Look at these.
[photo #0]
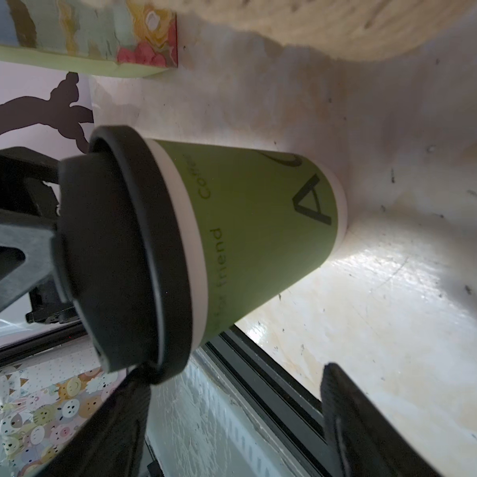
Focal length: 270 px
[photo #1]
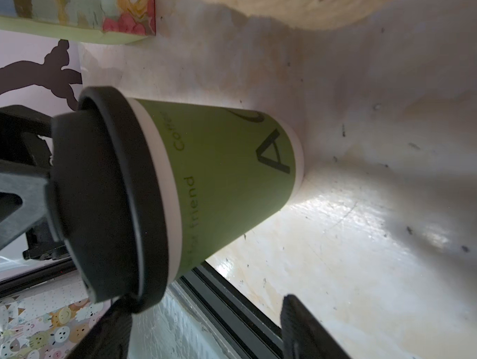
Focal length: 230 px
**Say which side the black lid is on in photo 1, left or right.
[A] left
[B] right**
[A]

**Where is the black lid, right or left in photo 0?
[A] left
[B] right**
[A]

